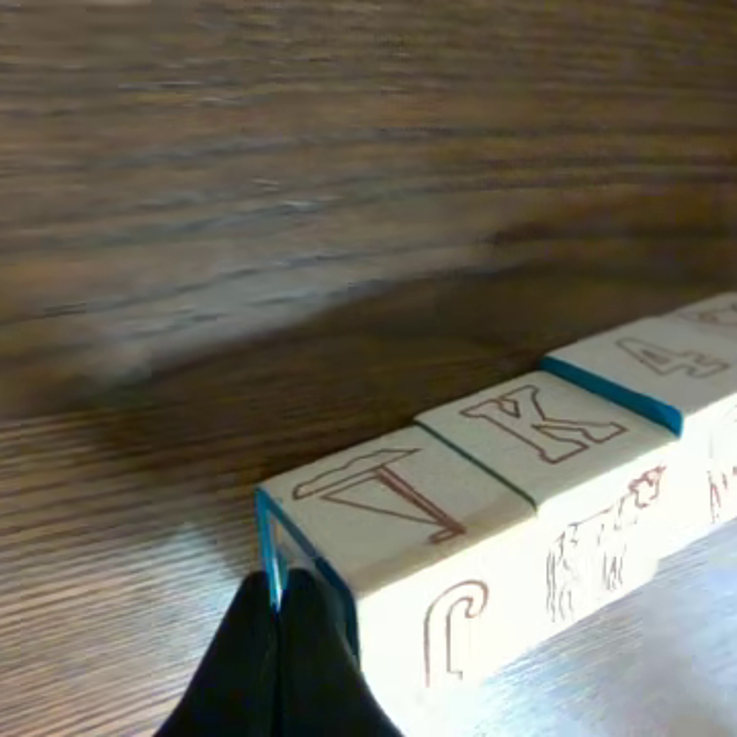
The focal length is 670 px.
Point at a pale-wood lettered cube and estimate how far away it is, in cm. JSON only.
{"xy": [572, 449], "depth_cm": 10.2}
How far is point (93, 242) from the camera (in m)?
0.08
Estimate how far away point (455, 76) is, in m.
0.10
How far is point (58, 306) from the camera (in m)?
0.08
